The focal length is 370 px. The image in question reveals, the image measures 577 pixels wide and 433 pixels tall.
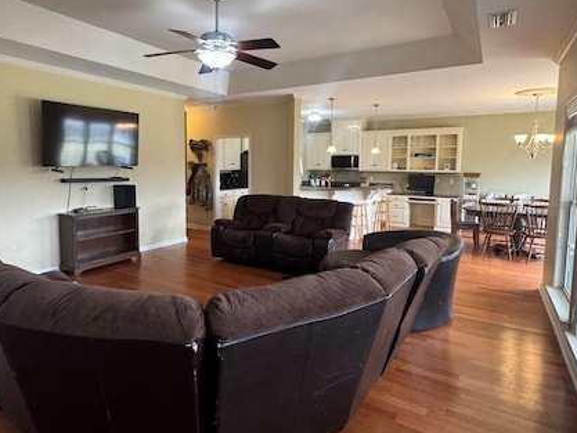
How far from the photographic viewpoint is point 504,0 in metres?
2.58

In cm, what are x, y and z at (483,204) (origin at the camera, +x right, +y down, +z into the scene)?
(305, -22, 617)

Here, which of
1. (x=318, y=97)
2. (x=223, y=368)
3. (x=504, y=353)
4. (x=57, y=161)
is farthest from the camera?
(x=318, y=97)

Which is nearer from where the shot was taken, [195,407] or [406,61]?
[195,407]

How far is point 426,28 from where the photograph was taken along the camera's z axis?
417cm

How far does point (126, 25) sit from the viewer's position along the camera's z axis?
3937 mm

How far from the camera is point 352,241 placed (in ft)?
23.2

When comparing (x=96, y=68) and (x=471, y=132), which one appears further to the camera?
(x=471, y=132)

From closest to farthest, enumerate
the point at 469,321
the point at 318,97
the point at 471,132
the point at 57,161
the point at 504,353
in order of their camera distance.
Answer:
the point at 504,353 → the point at 469,321 → the point at 57,161 → the point at 318,97 → the point at 471,132

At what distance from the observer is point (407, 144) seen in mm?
9012

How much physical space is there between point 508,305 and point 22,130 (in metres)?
5.73

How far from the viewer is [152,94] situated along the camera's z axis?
18.9 ft

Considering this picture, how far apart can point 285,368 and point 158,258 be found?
14.5 feet

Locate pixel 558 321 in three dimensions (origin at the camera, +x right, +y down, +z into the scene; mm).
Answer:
(2247, 870, 3396)

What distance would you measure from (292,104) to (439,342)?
14.8ft

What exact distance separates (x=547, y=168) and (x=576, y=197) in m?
5.17

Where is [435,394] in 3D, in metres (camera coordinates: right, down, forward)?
(0.90, 1.11, 2.49)

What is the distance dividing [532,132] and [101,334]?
898 centimetres

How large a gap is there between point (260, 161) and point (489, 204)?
3848mm

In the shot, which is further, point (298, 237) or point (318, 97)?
point (318, 97)

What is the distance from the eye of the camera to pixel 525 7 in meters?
2.71

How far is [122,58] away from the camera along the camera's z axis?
4373mm

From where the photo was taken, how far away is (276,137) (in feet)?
22.2
